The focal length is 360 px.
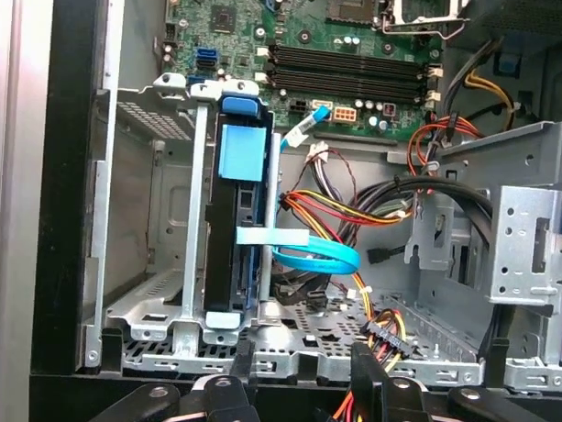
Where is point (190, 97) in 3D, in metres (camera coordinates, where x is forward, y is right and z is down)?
(0.178, -0.044, -0.055)

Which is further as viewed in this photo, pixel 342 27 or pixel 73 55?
pixel 342 27

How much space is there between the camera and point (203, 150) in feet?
0.588

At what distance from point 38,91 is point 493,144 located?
37.4 cm

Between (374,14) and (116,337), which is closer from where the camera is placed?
(116,337)

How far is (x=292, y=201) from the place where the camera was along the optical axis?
11.17 inches

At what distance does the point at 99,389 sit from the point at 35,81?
28.9cm

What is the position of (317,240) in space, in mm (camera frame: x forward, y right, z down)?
(171, 17, 14)

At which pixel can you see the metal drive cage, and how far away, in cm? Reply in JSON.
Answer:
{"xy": [144, 221], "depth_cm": 30.7}

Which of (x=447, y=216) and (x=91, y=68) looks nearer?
(x=91, y=68)

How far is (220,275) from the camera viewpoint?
0.598ft

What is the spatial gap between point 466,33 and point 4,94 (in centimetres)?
40.8

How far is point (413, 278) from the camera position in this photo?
34.5 centimetres

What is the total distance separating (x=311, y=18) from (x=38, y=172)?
27.8 cm

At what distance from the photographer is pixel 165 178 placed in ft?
1.069

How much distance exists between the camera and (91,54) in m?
0.155

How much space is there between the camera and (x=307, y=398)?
16.6 centimetres

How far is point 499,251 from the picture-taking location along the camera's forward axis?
18.3 cm

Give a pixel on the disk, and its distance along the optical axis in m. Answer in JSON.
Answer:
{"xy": [227, 240], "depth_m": 0.182}
